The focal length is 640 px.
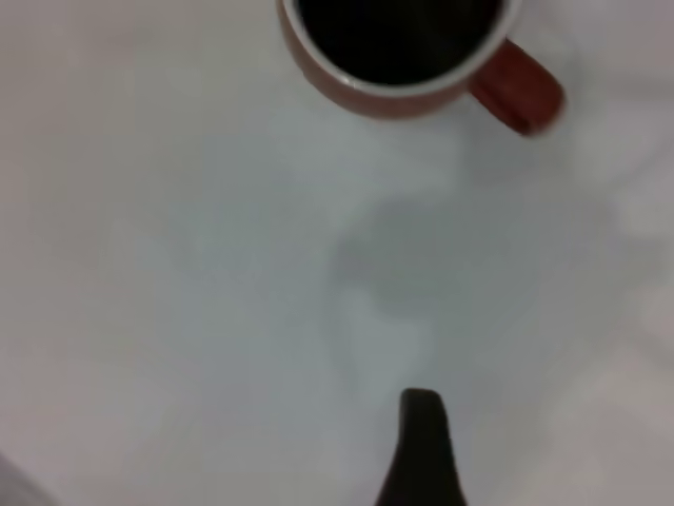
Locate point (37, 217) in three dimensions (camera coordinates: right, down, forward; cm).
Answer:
(-15.0, -2.1, 33.0)

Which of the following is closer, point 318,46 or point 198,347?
point 318,46

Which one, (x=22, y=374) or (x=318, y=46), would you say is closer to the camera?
(x=318, y=46)

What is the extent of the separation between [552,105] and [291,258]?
147mm

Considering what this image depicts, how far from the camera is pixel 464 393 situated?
340 millimetres

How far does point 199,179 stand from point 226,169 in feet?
0.049

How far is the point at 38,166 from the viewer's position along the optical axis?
1.068 ft

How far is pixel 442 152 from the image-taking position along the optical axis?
0.321 m

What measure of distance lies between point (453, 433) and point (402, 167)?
144 millimetres

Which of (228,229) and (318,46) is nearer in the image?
(318,46)

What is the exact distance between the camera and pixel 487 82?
9.61 inches

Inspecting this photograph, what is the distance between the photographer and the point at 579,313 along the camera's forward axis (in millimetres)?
332

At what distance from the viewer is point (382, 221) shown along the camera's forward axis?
32.7 centimetres

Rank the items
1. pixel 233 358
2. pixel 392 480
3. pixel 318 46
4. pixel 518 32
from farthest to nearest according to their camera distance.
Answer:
1. pixel 233 358
2. pixel 518 32
3. pixel 318 46
4. pixel 392 480

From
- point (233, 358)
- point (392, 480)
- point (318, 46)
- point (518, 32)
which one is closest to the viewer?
point (392, 480)

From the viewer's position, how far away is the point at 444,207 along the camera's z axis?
32.5 centimetres

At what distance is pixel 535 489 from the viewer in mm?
348

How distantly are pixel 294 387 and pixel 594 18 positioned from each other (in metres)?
0.237

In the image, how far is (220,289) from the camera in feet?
1.095

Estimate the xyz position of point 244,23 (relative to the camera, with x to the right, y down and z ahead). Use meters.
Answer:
(-0.042, -0.114, 0.313)

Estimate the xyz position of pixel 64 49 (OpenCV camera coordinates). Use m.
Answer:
(-0.130, -0.103, 0.317)

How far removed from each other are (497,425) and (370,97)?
199 mm

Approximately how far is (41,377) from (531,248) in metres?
0.265
